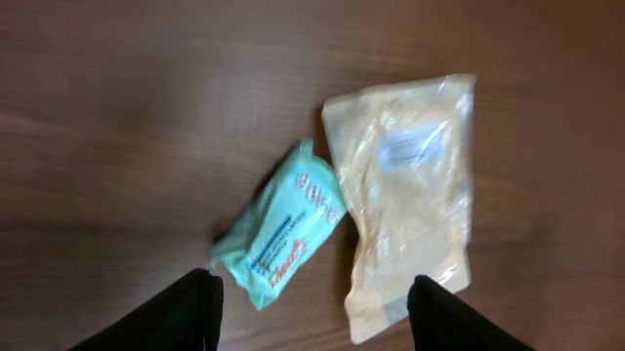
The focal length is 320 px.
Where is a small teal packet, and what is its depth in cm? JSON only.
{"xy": [285, 224], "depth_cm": 25.1}
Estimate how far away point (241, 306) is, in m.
0.274
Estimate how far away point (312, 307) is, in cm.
30.2
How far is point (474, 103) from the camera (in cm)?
34.2
